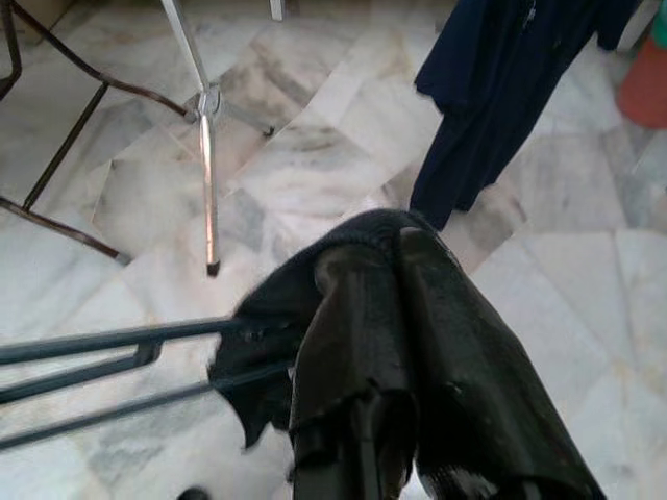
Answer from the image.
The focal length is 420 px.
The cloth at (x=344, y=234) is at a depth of 3.6 in.
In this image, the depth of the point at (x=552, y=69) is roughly 24.9 in.
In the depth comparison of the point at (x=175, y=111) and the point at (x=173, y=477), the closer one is the point at (x=173, y=477).
